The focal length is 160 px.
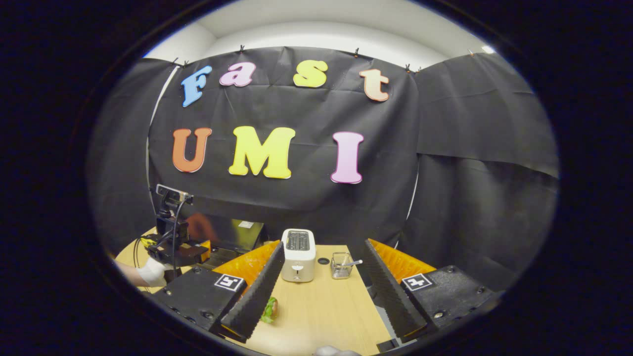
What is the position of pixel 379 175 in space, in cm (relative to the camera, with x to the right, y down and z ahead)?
(33.2, -3.6, 81.9)

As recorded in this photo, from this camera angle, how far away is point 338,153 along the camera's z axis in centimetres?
78.3

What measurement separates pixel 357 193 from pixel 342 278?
491 millimetres

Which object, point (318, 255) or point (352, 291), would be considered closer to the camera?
point (352, 291)

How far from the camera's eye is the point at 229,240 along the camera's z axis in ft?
1.346

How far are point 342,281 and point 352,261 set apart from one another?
9.9 cm

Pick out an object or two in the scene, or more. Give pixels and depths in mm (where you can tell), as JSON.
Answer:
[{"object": "toaster", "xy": [298, 254], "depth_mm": 440}, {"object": "oven", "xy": [232, 234], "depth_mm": 445}, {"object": "wooden table", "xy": [327, 316]}, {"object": "sandwich", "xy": [270, 309]}]

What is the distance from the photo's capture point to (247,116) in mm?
733

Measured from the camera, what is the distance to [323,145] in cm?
78.2

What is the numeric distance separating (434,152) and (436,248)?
1.889 ft

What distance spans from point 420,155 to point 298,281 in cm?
94.4

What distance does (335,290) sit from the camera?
42.2 cm

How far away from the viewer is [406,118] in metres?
0.784

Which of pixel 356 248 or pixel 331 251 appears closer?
pixel 331 251

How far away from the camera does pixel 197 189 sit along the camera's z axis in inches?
28.93

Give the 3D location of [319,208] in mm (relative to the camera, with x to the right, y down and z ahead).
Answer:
(3, 160, 811)

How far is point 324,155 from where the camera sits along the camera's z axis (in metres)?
0.785

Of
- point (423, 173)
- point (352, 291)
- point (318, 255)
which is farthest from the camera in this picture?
point (423, 173)
